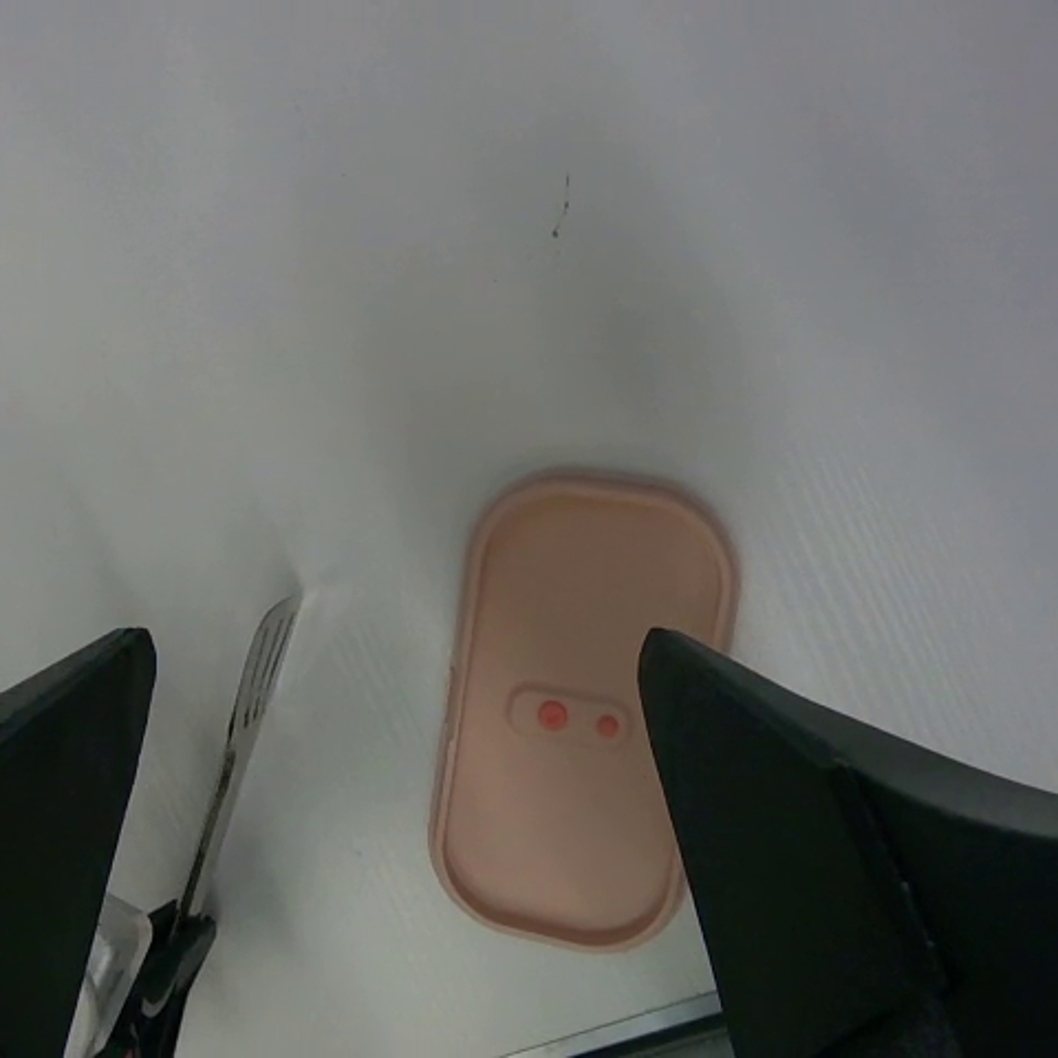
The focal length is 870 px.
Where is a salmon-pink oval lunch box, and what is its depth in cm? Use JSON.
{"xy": [554, 832], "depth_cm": 34.3}
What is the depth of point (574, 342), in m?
0.328
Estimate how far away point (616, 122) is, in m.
0.319
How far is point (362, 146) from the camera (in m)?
0.341
